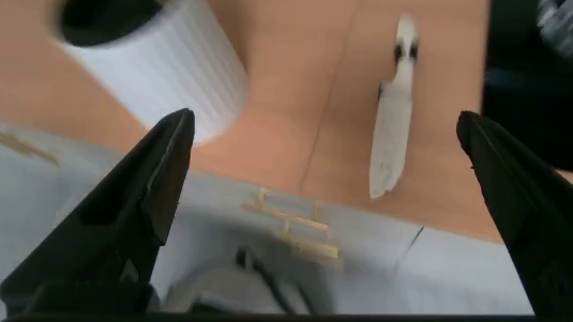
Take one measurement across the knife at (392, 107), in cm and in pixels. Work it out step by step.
Actual size ≈ 4.5 cm
Edges: (378, 105), (412, 110)
Size in the image = √((412 − 378)² + (110 − 105)²) = 34 px
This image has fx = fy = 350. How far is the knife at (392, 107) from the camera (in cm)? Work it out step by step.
Distance = focal length × actual size ÷ size in the image = 350 × 4.5 ÷ 34 = 46.3 cm
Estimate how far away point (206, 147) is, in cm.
49.7
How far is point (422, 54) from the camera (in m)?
0.52
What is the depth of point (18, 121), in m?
0.58
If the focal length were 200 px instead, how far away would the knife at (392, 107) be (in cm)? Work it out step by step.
Distance = focal length × actual size ÷ size in the image = 200 × 4.5 ÷ 34 = 26.5 cm
